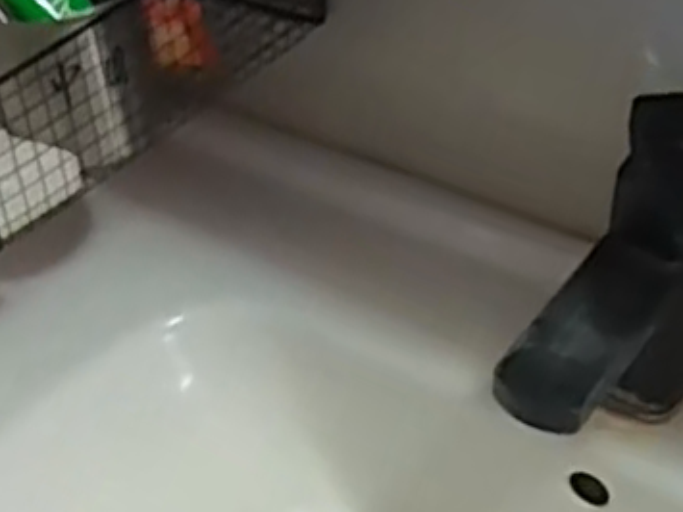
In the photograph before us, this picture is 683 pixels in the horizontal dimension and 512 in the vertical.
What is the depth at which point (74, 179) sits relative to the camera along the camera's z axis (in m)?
0.599

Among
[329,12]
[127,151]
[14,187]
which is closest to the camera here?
[14,187]

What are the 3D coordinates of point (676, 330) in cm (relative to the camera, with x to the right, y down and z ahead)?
(16.5, 3.7, 60.8)

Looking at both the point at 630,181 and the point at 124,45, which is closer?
the point at 630,181

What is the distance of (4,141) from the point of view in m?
0.549

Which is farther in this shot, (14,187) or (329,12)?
(329,12)

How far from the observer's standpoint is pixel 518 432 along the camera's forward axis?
651 millimetres

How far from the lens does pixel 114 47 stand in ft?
1.972

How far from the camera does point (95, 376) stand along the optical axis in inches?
26.05

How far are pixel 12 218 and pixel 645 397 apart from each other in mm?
329

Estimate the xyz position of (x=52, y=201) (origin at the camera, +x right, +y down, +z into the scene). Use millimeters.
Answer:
(-145, -27, 593)

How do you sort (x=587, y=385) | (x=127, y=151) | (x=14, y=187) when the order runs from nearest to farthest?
(x=587, y=385)
(x=14, y=187)
(x=127, y=151)

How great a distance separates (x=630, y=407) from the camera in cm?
62.7

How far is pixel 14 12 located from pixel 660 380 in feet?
1.250

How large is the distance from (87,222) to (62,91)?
0.648 ft

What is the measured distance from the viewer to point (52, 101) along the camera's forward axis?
0.571 meters

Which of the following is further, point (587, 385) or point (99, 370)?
point (99, 370)

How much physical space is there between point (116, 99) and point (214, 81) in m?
0.099

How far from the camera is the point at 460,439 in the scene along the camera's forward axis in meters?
0.663

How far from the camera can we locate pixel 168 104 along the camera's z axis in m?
0.685

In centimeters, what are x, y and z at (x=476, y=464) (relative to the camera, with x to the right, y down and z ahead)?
(7.3, 11.3, 66.0)

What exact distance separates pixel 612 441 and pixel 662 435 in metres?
0.025

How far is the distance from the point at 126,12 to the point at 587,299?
269 millimetres
